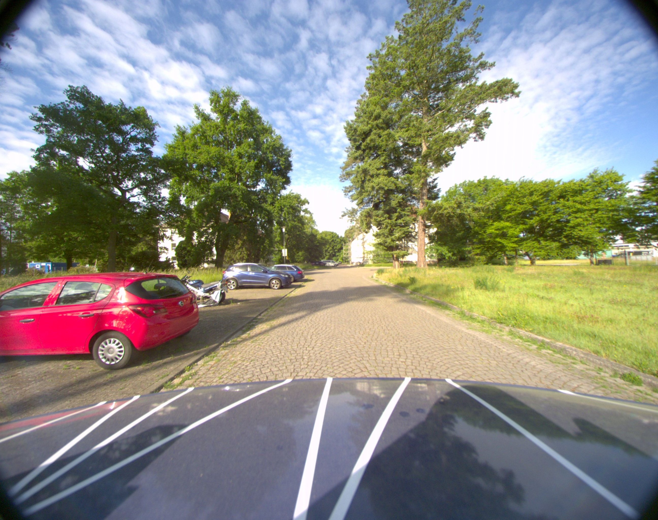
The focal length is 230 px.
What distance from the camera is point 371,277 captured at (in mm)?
21701

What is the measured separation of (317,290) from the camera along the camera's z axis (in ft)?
43.3

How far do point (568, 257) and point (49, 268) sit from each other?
12549 centimetres

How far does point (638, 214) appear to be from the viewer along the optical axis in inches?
754

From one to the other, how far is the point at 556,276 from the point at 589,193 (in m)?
18.9

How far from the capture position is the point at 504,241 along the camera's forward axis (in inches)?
1131

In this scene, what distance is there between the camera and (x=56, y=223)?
19528 millimetres

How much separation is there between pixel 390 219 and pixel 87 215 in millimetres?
28567

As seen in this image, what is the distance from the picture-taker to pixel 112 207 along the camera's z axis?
20520 millimetres

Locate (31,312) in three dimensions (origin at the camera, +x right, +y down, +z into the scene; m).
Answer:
(-4.76, 0.80, 3.68)

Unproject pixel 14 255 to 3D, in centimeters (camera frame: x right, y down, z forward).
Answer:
(-4303, -104, 3148)

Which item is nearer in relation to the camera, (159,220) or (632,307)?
(632,307)

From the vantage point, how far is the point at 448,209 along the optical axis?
20.1 m

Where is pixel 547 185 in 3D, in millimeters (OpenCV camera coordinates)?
(25709, -9126, 27376)

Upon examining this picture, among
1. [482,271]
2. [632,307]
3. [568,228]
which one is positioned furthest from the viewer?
[568,228]

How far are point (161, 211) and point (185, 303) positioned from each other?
24283 millimetres

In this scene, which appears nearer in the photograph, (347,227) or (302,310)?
(302,310)

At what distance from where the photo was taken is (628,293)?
838 centimetres

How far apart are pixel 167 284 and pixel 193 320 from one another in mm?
874

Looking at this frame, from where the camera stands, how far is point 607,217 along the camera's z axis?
72.1 ft

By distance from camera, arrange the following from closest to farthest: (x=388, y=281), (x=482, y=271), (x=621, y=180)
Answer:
(x=388, y=281) < (x=482, y=271) < (x=621, y=180)

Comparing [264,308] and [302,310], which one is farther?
[264,308]

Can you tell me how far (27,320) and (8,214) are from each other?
161 feet
